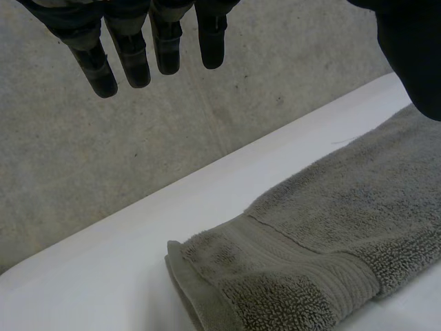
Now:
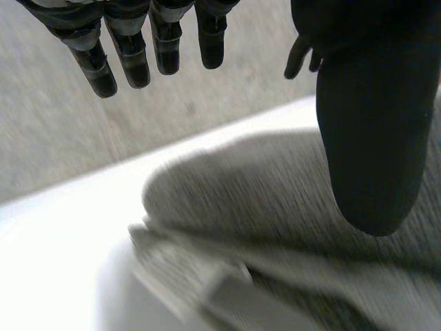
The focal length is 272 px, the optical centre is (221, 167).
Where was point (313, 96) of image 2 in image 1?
hidden
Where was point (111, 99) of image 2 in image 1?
[213, 97]
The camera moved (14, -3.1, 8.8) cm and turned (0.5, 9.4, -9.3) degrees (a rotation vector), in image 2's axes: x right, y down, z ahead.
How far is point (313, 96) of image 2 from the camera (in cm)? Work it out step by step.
Same point in image 1: hidden, so can't triangulate
Depth ≈ 89.5 cm
